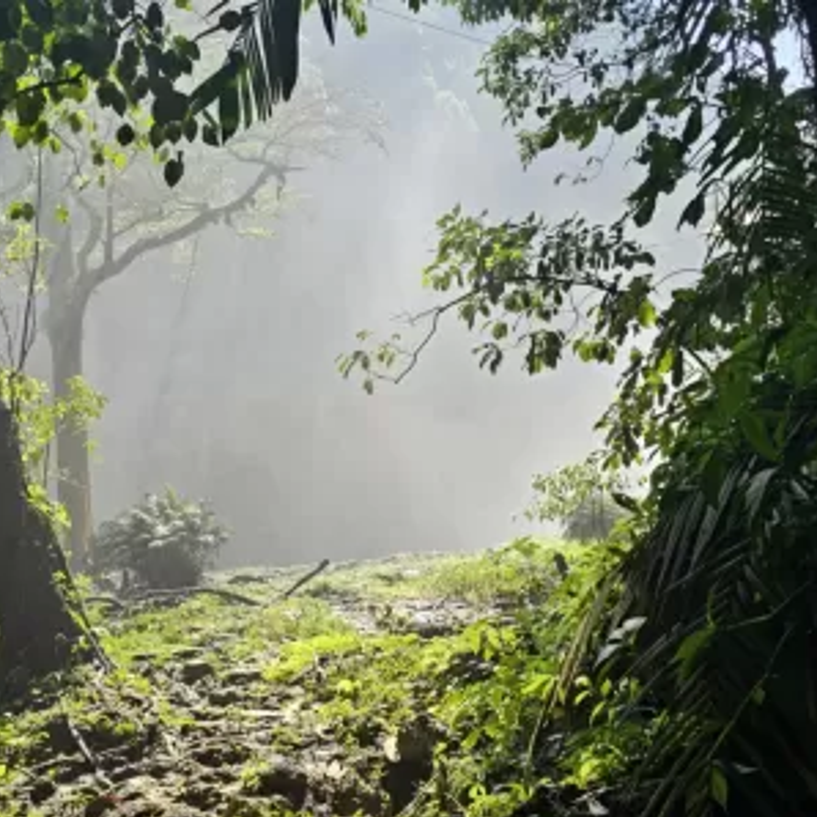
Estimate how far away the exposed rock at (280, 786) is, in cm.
342.6
